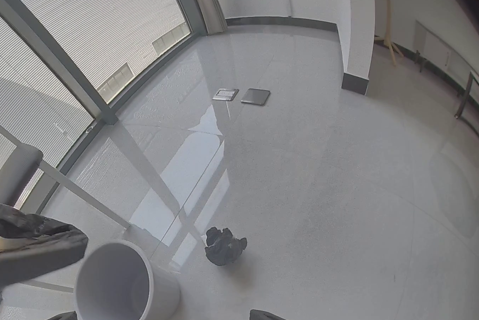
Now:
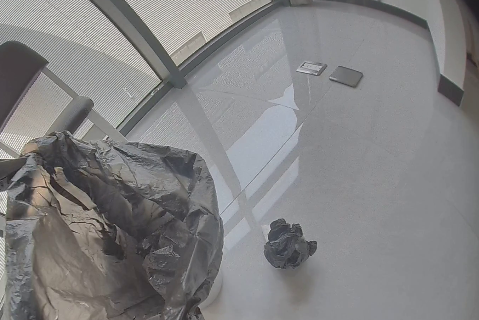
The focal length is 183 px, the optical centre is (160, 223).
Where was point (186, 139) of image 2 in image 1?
[122, 170]
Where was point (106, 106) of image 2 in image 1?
[44, 147]
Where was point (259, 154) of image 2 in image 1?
[188, 177]
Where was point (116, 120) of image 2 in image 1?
[55, 159]
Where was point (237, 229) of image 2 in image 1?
[185, 245]
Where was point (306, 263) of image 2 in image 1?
[243, 256]
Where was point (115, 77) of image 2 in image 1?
[50, 118]
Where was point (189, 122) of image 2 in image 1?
[125, 155]
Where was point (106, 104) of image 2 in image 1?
[44, 146]
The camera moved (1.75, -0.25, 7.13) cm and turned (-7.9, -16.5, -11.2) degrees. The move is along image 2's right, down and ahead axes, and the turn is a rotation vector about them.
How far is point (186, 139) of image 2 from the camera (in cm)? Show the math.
In image 1: (122, 170)
Lens distortion: small
Without the rotation = (122, 170) rotated by (7.9, 16.5, 11.2) degrees = (188, 140)
Parallax in x = 188 - 186 = 2 px, too small to triangulate
Estimated depth ≈ 78.0 cm
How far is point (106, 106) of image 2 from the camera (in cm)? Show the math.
In image 1: (44, 147)
Lens distortion: too large to triangulate
Estimated depth ≈ 103.1 cm
